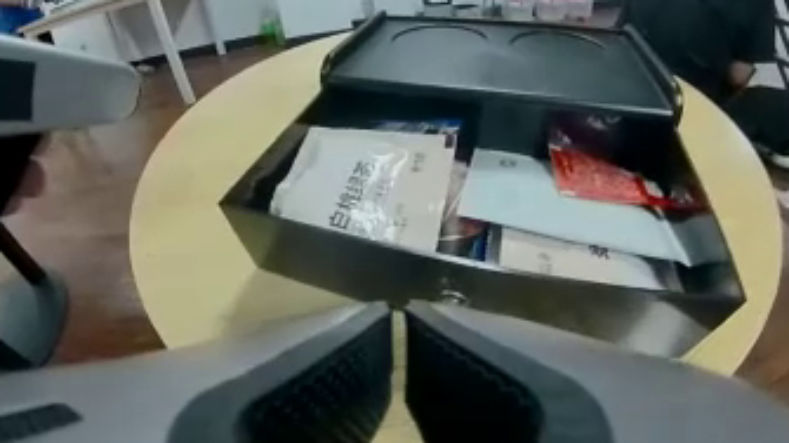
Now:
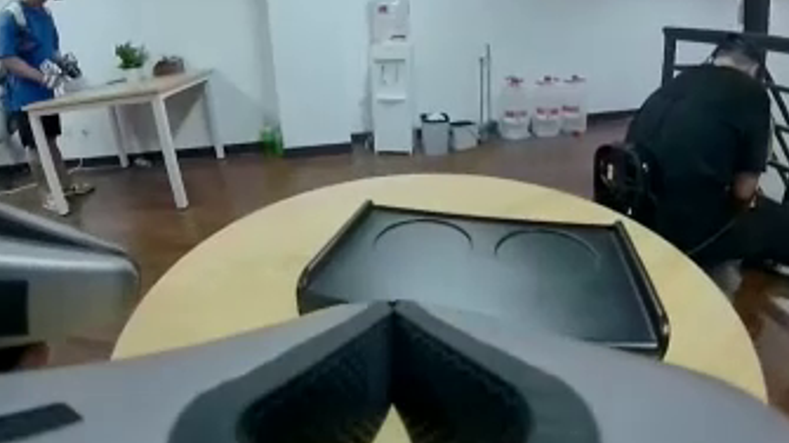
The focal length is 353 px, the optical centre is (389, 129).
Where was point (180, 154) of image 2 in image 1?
[182, 54]
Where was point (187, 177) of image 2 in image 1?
[192, 76]
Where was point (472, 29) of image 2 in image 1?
out of view
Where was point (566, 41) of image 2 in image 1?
out of view
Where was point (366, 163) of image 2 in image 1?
hidden
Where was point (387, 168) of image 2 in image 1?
hidden
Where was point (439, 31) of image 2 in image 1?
out of view
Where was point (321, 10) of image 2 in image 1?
out of view
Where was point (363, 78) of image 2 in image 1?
out of view
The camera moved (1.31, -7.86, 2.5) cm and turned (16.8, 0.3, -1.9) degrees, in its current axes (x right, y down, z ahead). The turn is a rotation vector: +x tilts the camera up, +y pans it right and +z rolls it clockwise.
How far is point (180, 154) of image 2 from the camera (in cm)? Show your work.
In image 1: (182, 54)
Lens distortion: too large to triangulate
Estimated depth ~ 275.2 cm
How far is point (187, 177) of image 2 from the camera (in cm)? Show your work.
In image 1: (192, 76)
Lens distortion: too large to triangulate
Estimated depth ~ 238.2 cm
